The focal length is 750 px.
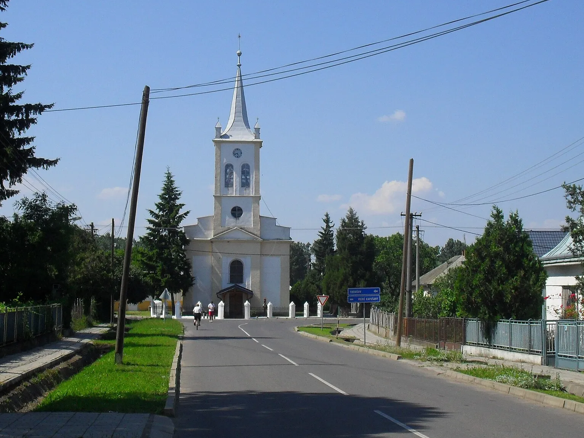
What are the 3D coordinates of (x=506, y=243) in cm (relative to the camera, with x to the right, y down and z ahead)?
(745, 85, 2564)

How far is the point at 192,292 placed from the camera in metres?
78.6

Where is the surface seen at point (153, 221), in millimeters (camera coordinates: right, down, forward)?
(-14037, 218, 76530)

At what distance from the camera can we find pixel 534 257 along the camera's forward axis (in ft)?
84.0

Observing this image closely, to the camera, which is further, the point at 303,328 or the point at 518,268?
the point at 303,328

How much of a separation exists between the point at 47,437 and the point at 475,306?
65.5 ft

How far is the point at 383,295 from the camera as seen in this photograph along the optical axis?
5534 cm

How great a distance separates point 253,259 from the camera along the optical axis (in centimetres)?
7901

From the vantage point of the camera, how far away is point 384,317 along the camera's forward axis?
48264 mm

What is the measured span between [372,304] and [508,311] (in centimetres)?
4317

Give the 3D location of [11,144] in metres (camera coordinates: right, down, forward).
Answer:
(-10.86, -2.88, 29.41)

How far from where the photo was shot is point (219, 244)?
258ft

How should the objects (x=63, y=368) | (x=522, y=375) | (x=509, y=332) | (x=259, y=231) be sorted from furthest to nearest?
(x=259, y=231), (x=509, y=332), (x=63, y=368), (x=522, y=375)

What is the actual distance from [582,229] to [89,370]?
1254 centimetres

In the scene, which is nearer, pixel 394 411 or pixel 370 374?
pixel 394 411

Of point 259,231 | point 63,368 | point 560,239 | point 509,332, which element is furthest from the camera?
point 259,231

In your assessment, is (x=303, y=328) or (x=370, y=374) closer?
(x=370, y=374)

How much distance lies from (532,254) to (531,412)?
13600mm

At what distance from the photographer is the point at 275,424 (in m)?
11.2

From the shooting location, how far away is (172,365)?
20381 mm

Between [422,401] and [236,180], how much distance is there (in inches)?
2624

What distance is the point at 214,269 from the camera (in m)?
78.4

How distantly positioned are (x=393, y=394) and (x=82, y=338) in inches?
878
